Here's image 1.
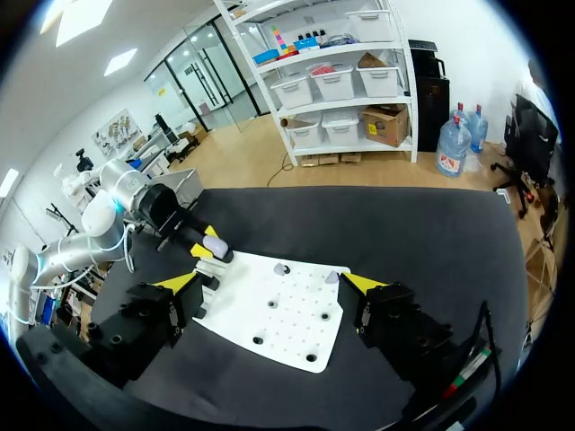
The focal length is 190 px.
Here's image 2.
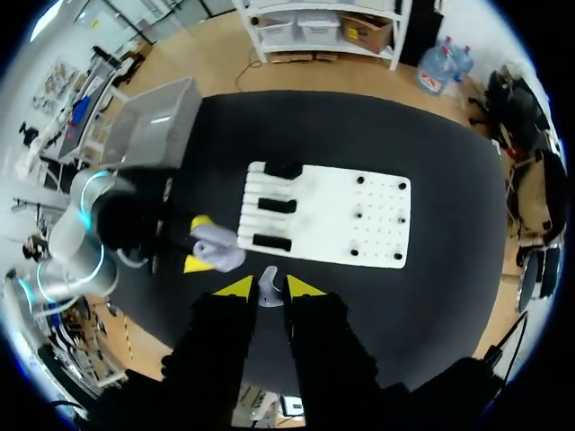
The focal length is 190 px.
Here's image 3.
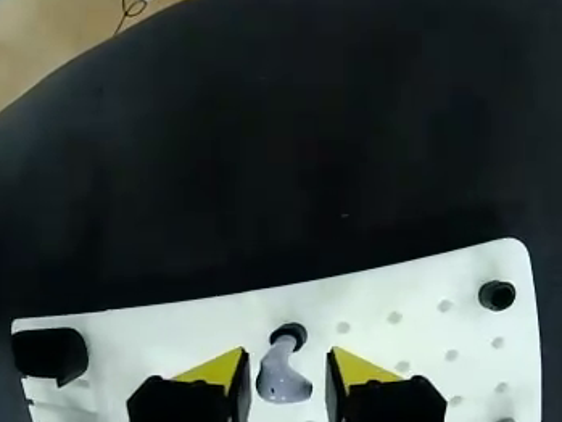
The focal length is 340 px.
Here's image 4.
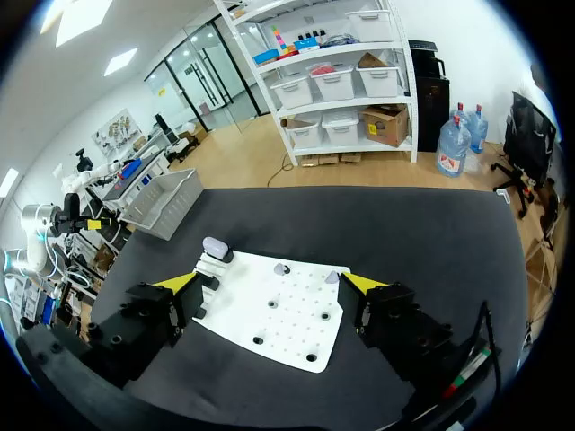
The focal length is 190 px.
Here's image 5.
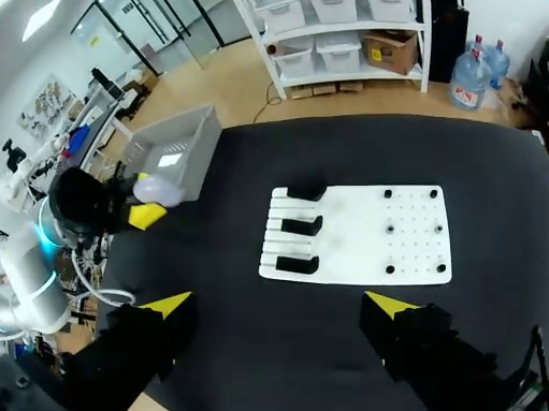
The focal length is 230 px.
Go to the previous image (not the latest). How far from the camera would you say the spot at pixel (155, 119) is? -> It's roughly 357.5cm from the lens.
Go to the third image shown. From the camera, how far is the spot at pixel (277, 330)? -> It's roughly 11.9cm from the lens.
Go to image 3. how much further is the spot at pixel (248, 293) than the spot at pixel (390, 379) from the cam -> About 4.9cm.
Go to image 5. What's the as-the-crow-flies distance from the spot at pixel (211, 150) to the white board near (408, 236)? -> I'd say 44.8cm.
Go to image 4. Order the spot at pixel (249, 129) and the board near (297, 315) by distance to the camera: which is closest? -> The board near (297, 315) is the nearer one.
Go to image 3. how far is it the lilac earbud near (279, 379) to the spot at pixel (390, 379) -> About 3.1cm.
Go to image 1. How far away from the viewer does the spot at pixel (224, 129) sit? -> Estimated at 358.1cm.
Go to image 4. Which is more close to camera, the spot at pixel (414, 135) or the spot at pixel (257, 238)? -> The spot at pixel (257, 238) is in front.
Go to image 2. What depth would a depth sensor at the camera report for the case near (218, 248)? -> The camera is 17.5cm from the case near (218, 248).
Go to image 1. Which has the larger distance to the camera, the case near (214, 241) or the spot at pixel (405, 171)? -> The spot at pixel (405, 171) is further.
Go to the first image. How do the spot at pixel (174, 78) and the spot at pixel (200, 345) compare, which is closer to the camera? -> The spot at pixel (200, 345) is closer.
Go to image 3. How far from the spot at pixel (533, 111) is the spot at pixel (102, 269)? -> ~22.9cm
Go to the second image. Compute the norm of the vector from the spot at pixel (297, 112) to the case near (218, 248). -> ~30.7cm
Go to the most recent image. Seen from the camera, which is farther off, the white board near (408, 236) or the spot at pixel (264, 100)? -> The spot at pixel (264, 100) is the more distant one.
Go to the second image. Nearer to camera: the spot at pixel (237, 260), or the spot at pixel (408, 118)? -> That's the spot at pixel (237, 260).
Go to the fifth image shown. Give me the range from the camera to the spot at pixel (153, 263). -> 44.4cm from the camera.
